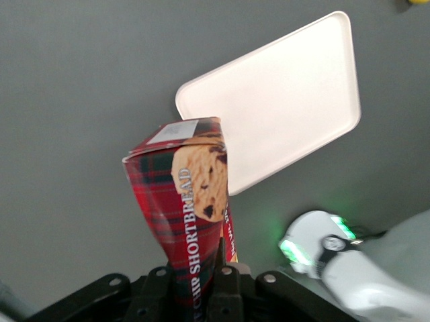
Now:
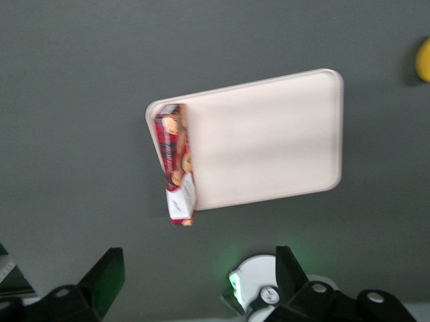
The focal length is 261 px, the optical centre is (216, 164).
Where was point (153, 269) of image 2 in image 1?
hidden
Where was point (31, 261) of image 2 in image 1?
hidden
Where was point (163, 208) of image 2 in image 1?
hidden
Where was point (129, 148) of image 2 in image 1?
hidden
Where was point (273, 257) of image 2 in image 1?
[319, 211]
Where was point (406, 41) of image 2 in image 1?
out of view
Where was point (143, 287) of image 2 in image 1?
hidden
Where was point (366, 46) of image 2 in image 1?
out of view
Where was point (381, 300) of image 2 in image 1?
on the gripper
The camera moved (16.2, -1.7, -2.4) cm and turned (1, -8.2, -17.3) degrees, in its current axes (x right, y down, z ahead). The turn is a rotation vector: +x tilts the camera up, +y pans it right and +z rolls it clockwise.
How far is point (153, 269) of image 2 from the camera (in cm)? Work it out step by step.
Match in image 1: hidden, so can't triangulate
Depth by eye: about 69.0 cm
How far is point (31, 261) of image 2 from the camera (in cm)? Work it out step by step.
Match in image 1: hidden, so can't triangulate
Depth by eye: about 66.8 cm
